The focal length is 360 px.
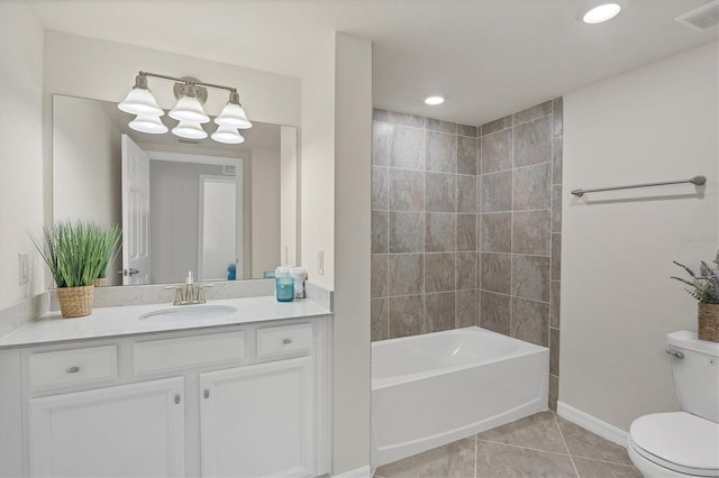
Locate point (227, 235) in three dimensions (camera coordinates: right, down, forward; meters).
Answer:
(-0.83, -0.02, 2.27)

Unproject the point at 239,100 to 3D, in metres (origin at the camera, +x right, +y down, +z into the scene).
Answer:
(-0.73, -0.84, 2.20)

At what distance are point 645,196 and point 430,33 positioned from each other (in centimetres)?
159

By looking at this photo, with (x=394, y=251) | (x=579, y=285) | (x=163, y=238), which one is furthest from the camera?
(x=394, y=251)

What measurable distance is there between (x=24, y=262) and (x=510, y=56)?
104 inches

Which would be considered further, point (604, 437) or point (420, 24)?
point (604, 437)

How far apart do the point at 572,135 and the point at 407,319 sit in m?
1.88

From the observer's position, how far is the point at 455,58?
82.3 inches

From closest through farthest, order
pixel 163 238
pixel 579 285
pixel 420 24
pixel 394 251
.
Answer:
pixel 420 24
pixel 163 238
pixel 579 285
pixel 394 251

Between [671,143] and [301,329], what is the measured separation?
228 centimetres

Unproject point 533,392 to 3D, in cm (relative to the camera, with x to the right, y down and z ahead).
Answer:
(129, 114, 270)

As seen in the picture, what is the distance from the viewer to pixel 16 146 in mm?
1550

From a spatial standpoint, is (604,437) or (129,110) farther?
(604,437)

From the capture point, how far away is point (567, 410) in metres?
2.60

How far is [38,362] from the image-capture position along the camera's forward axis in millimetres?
1367

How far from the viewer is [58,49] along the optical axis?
1836 mm

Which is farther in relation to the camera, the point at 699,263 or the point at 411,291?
the point at 411,291

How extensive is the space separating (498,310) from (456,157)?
4.65 ft

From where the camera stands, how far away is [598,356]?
7.91 feet

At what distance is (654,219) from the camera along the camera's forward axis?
2109 mm

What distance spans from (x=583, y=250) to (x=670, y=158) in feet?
2.39

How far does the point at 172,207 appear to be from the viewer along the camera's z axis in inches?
83.3

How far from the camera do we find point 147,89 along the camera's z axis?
6.04 ft
